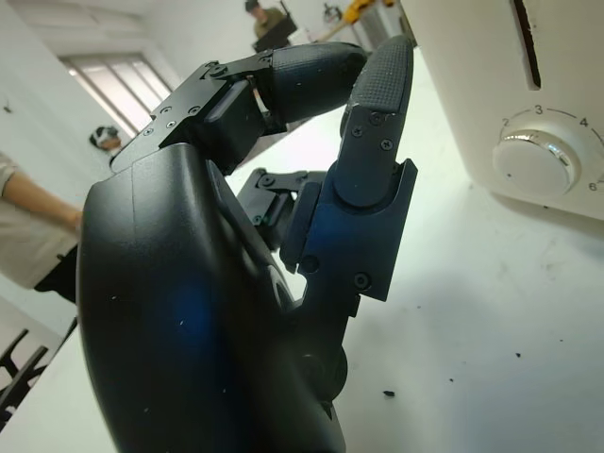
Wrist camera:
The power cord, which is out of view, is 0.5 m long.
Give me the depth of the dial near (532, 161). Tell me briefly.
Around 10.1 centimetres.

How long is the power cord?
The power cord is 0.5 m long.

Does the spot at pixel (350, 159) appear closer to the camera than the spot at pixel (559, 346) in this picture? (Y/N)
Y

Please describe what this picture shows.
A black robot hand is held over a white table beside a pale appliance with a numbered knob, with people in the room behind it.

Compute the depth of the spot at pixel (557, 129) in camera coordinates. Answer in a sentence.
Its depth is about 9.4 centimetres.

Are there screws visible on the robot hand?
Yes, there are screws visible on the robot hand.

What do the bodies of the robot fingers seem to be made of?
They seem to be made of hard black plastic or metal.

